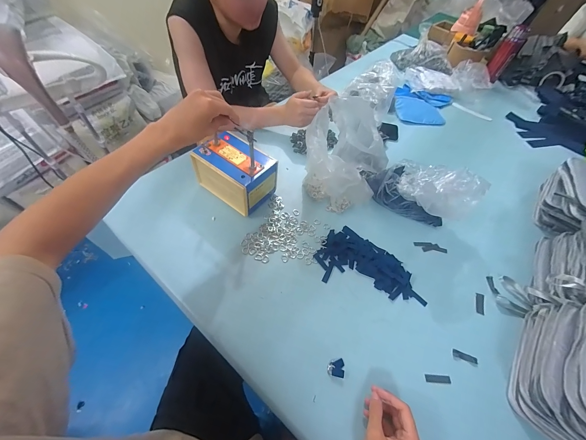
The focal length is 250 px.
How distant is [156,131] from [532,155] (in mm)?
1248

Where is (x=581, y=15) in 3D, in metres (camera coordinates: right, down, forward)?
(1.770, -1.254, 1.520)

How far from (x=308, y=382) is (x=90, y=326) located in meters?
1.23

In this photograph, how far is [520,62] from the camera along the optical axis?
1.25m

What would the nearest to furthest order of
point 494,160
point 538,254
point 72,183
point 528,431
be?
point 72,183 < point 528,431 < point 538,254 < point 494,160

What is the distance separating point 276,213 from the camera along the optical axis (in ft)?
2.17

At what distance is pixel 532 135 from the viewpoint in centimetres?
101.1

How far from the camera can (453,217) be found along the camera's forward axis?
69.0 centimetres

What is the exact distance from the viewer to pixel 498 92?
3.902 ft

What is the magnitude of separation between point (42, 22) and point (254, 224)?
1.34 meters

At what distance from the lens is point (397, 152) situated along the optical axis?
0.87m

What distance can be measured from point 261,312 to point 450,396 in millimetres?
387

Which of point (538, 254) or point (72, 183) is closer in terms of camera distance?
point (72, 183)

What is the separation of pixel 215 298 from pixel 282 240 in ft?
0.66

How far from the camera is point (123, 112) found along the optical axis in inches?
47.55

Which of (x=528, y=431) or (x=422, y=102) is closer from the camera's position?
(x=528, y=431)

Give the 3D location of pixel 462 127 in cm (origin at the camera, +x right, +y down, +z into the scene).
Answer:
(68.5, -37.3, 100.2)

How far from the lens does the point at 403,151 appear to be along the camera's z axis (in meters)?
0.88

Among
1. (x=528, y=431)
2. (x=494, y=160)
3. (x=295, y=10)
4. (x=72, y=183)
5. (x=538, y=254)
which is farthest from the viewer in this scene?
(x=295, y=10)

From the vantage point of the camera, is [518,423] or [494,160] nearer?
[518,423]

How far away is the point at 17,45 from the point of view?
688 millimetres

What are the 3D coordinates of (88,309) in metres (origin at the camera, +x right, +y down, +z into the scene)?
(-0.982, 0.430, 1.191)

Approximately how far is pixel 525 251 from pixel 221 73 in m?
1.09
